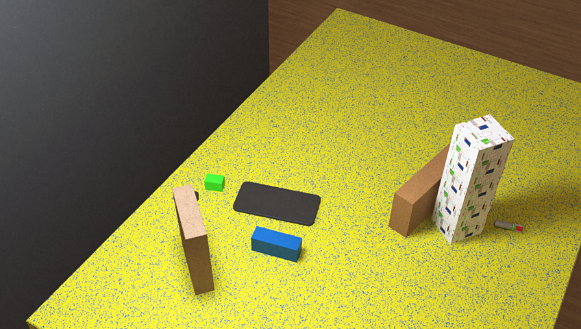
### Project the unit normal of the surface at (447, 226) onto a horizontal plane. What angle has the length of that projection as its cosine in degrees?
0°

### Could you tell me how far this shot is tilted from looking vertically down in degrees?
45°

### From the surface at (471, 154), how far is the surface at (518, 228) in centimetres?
24.7cm

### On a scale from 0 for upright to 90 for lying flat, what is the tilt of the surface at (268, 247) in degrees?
0°

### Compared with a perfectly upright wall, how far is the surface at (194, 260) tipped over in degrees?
0°

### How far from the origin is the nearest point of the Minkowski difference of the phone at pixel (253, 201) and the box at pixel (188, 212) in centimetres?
9.2cm

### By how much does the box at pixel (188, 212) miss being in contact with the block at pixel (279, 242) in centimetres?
8.3cm

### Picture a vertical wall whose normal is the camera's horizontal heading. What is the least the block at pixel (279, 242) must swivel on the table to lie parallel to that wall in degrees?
18°

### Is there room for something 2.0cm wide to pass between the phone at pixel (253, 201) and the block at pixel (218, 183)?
Yes

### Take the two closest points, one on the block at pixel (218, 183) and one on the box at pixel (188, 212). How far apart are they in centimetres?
12.5cm

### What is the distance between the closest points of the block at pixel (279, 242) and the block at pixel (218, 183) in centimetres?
13.5cm

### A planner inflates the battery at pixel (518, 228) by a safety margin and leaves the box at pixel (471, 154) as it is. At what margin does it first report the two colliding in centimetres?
2.8cm

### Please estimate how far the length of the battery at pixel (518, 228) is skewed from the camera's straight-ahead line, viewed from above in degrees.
74°

